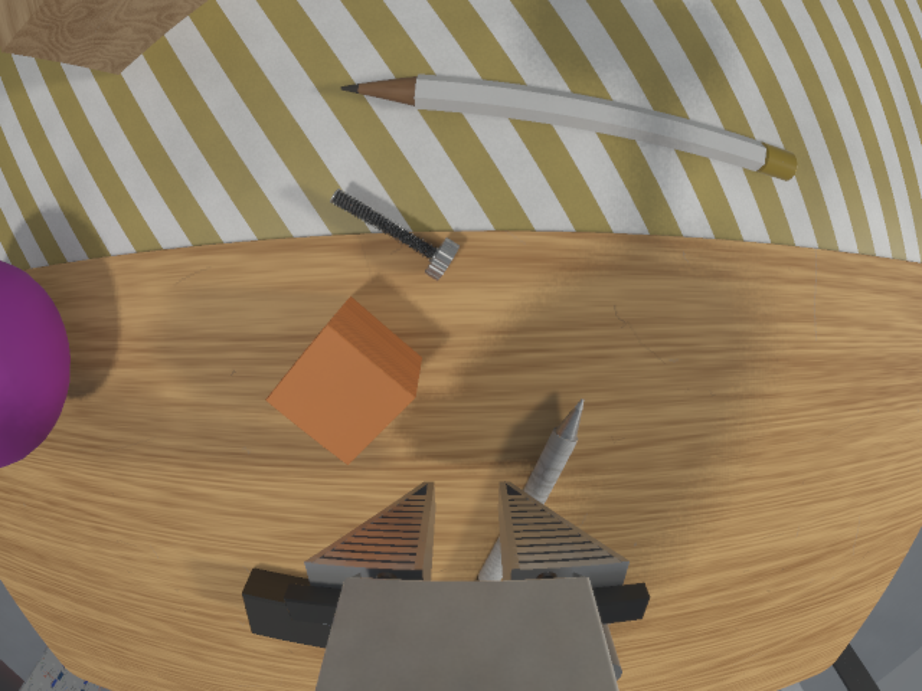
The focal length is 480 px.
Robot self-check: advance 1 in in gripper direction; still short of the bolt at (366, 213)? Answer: Nope.
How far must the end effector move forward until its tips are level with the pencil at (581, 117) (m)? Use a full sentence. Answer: In the gripper's forward direction, the gap from the tips to the pencil at (581, 117) measures 0.012 m.
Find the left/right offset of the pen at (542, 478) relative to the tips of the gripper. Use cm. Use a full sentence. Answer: The left/right gap between the gripper fingers and the pen at (542, 478) measures 2.6 cm right.
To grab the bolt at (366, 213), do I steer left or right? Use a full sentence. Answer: For alignment with the bolt at (366, 213), the direction of travel is left.
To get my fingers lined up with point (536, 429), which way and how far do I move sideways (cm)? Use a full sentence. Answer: The arm's lateral step to align the jaws with point (536, 429) is 2.4 cm right.
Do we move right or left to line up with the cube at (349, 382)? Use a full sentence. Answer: To reach the cube at (349, 382), the hand has to go left.
